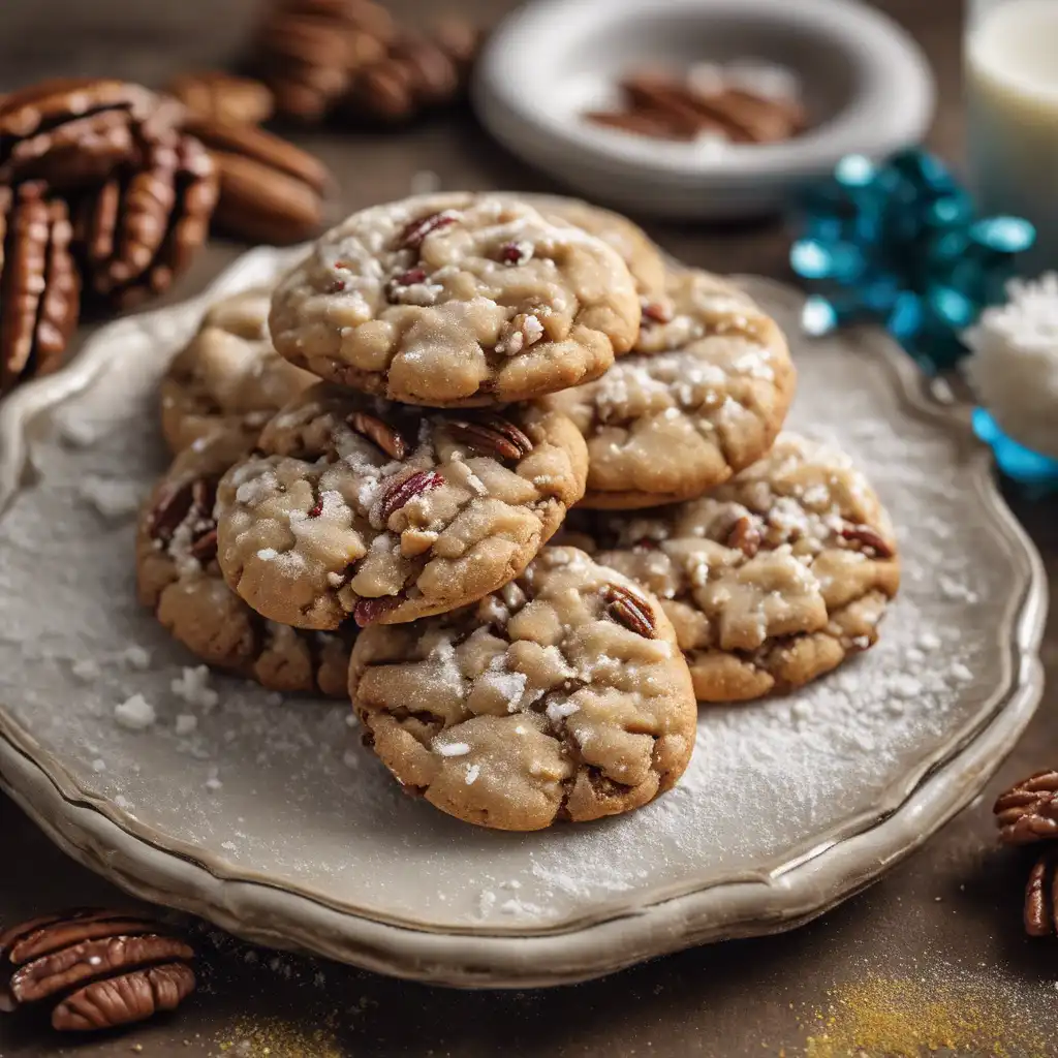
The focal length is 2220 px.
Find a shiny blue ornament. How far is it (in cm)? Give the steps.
Location: (902, 253)
Opposite edges: (799, 221), (1002, 284)
Size in pixels = √((1002 − 799)² + (284 − 221)²) = 213 px
Actual size ≈ 4.9 cm
Distance = focal length × actual size ÷ size in pixels = 2220 × 4.9 ÷ 213 = 51.1 cm
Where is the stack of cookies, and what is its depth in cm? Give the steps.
Location: (487, 495)
Opposite edges: (164, 415), (883, 601)
Size in pixels = √((883 − 164)² + (601 − 415)²) = 743 px
Actual size ≈ 13.3 cm
Distance = focal length × actual size ÷ size in pixels = 2220 × 13.3 ÷ 743 = 39.7 cm
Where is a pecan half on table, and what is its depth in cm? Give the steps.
Location: (147, 219)
Opposite edges: (100, 300), (191, 138)
Size in pixels = √((191 − 100)² + (300 − 138)²) = 186 px
Actual size ≈ 4.3 cm
Distance = focal length × actual size ÷ size in pixels = 2220 × 4.3 ÷ 186 = 51.3 cm
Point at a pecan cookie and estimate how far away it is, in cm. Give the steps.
Location: (392, 505)
Opposite edges: (220, 540), (585, 471)
Size in pixels = √((585 − 220)² + (540 − 471)²) = 371 px
Actual size ≈ 6.5 cm
Distance = focal length × actual size ÷ size in pixels = 2220 × 6.5 ÷ 371 = 38.9 cm
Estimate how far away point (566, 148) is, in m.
0.560
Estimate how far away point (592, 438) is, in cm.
40.7
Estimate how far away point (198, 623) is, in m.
0.405
